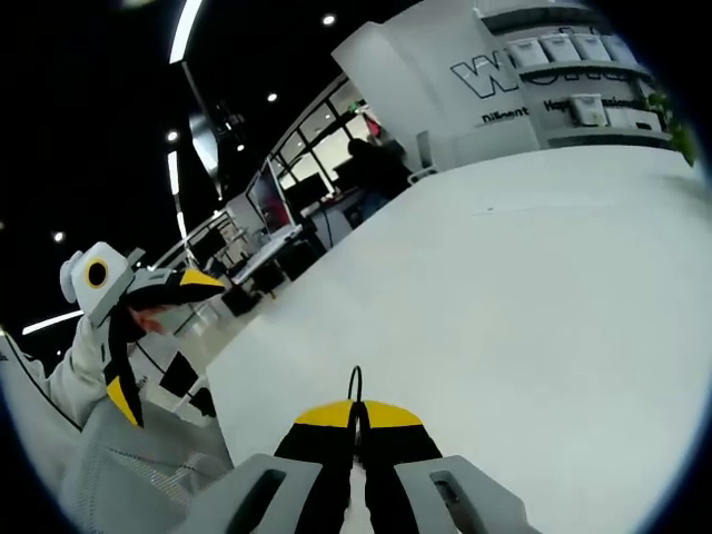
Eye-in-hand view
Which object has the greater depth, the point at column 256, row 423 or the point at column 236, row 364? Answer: the point at column 236, row 364
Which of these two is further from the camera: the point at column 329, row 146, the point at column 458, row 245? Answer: the point at column 329, row 146
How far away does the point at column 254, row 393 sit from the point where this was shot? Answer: about 11.9in
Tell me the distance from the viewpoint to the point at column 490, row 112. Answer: about 54.7in
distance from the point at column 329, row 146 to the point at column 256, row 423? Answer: about 147.4in
